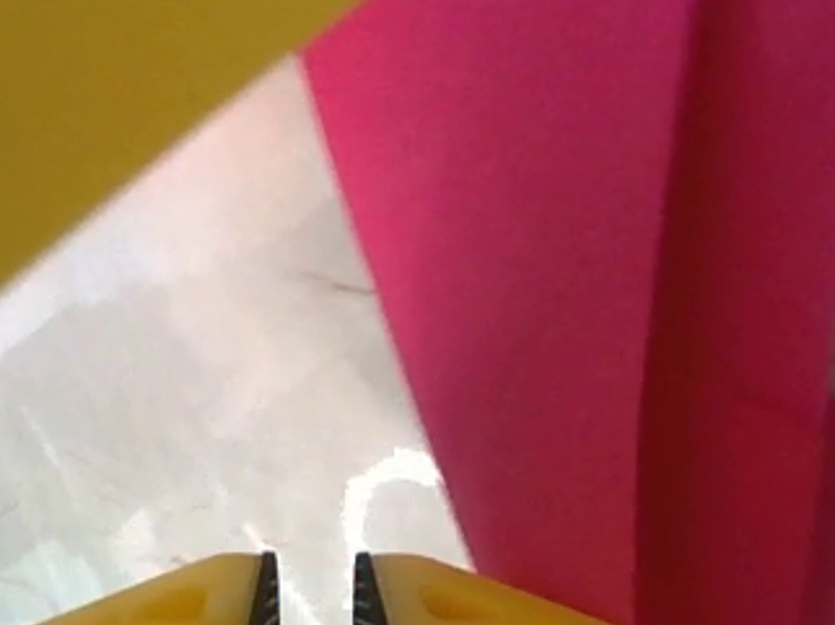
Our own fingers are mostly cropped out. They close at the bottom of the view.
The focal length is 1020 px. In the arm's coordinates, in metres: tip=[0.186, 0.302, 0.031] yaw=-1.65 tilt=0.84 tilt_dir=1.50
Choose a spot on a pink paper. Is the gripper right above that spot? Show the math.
Pink paper: at (499, 92)
Going straight down, the gripper lands at: (446, 509)
Offset right in the image ≈ 0.002 m
Offset up in the image ≈ 0.045 m
Image right, in the arm's axes = (cos(yaw), sin(yaw)) = (cos(-1.65), sin(-1.65)) = (-0.079, -0.997)
Image up, in the arm's axes = (-sin(yaw), cos(yaw)) = (0.997, -0.079)
Move = offset right × image right + offset up × image up = 0.002 × (-0.079, -0.997) + 0.045 × (0.997, -0.079) = (0.045, -0.006) m
Goal = tip + move = (0.186, 0.302) + (0.045, -0.006) = (0.231, 0.296) m
Distance to move = √(0.045² + (-0.006)²) = 0.045 m
Lined up (within 0.02 m)? 0.045 ≥ 0.02, so no
